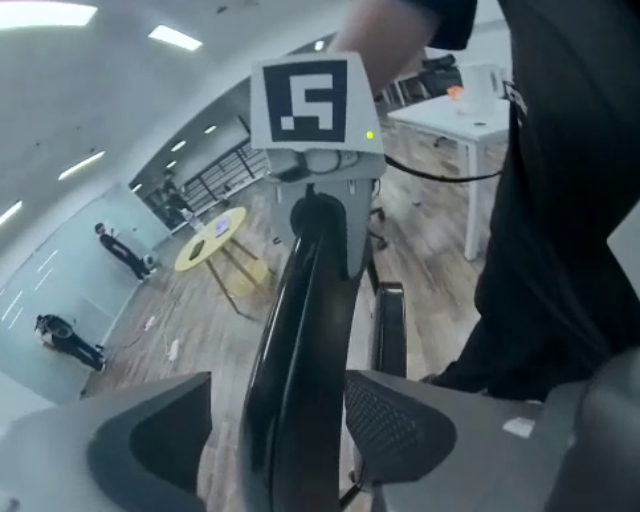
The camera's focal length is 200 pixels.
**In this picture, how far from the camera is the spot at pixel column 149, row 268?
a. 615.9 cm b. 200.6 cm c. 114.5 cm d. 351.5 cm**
d

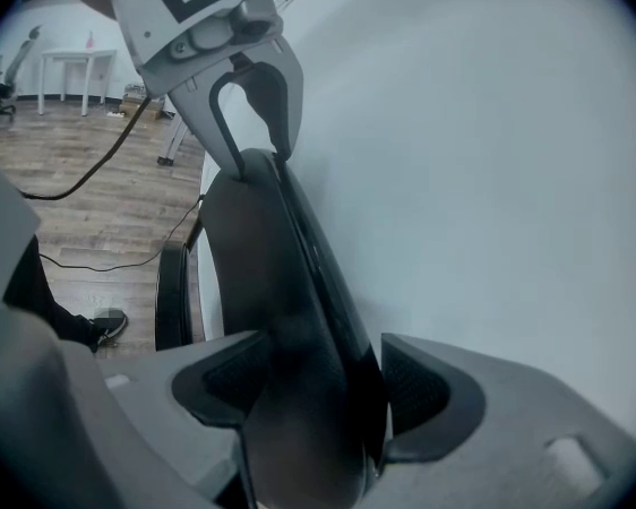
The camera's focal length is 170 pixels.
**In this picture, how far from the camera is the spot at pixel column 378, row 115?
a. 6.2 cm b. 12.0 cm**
b

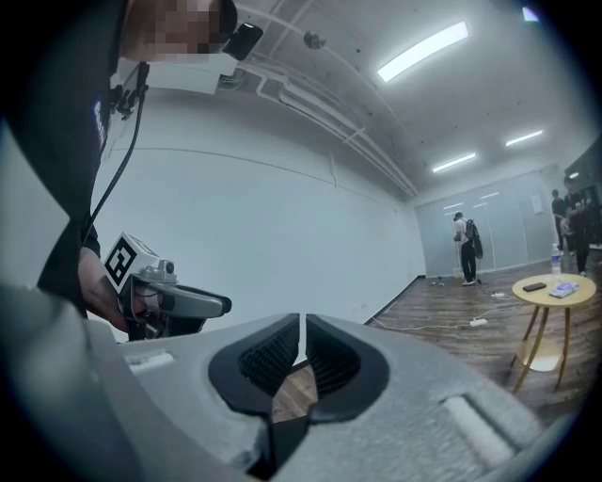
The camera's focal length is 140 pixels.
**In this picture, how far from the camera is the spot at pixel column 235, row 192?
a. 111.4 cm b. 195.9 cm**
a

